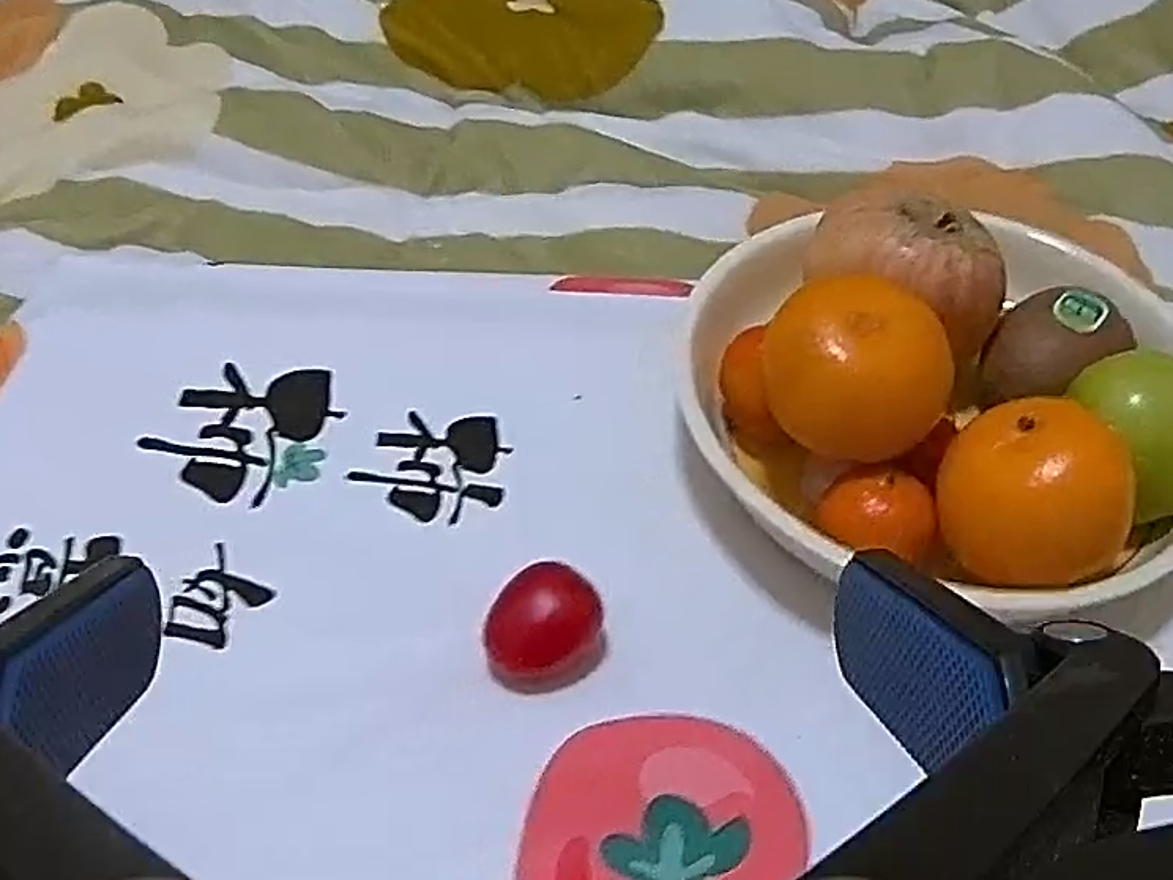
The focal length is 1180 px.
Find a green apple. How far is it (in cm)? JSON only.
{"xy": [1148, 393], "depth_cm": 32.9}
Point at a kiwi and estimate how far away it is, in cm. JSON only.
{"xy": [1061, 328], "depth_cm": 37.0}
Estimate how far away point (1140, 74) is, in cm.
96.9
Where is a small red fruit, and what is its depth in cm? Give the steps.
Pixel: (544, 622)
Opposite edges: (496, 669), (585, 580)
Span in the image = √((585 − 496)² + (669 − 580)²) = 126 px
Actual span ≈ 3.5 cm
Depth = focal length × actual span ÷ span in the image = 1180 × 3.5 ÷ 126 = 32.8 cm
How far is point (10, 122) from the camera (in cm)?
95.2
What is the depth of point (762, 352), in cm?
34.9
